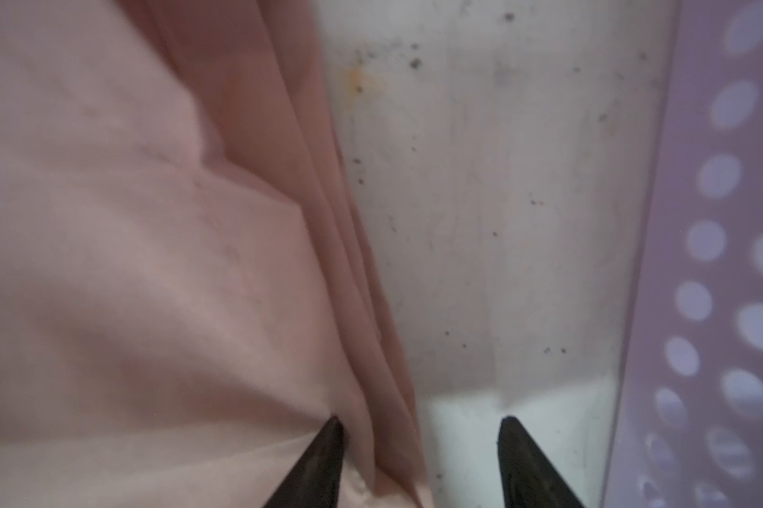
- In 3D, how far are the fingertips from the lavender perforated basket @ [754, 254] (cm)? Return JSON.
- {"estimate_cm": 9.3}
